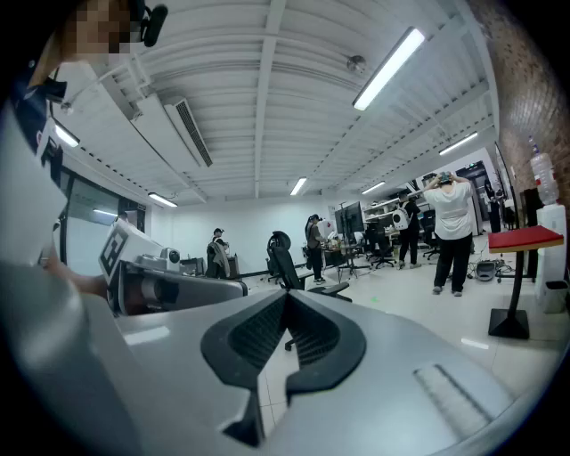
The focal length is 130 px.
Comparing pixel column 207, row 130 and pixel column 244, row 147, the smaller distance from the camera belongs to pixel column 207, row 130.
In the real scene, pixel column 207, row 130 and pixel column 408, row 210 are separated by 3.88 metres, point to point.
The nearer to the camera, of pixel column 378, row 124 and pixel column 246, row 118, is pixel column 246, row 118.
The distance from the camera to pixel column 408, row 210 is 2.19 metres.
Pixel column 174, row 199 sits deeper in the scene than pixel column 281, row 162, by 0.62 metres.
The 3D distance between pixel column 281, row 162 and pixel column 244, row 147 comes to 0.99 metres.
